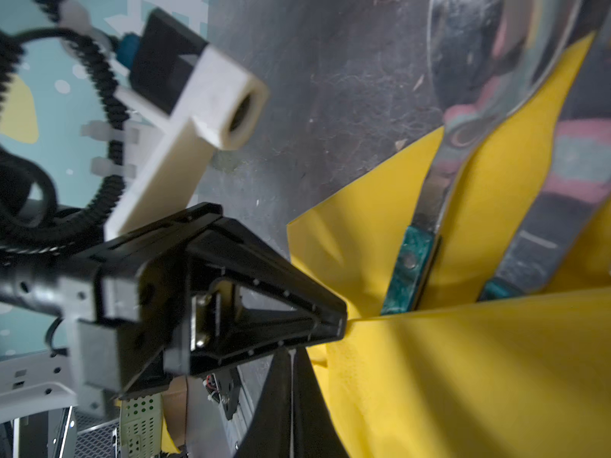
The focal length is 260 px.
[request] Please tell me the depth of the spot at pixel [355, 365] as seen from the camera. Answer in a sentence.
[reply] The camera is separated from the spot at pixel [355, 365] by 12.4 centimetres.
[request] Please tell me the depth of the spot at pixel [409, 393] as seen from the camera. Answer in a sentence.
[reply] The camera is separated from the spot at pixel [409, 393] by 10.0 centimetres.
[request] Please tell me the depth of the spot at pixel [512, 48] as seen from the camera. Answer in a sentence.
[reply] The camera is separated from the spot at pixel [512, 48] by 7.5 centimetres.
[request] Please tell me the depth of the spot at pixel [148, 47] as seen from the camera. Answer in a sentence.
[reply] The camera is separated from the spot at pixel [148, 47] by 9.3 centimetres.
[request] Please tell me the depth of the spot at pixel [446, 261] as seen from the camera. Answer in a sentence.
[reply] The camera is separated from the spot at pixel [446, 261] by 10.0 centimetres.
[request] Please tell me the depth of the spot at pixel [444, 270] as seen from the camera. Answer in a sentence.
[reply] The camera is separated from the spot at pixel [444, 270] by 10.2 centimetres.
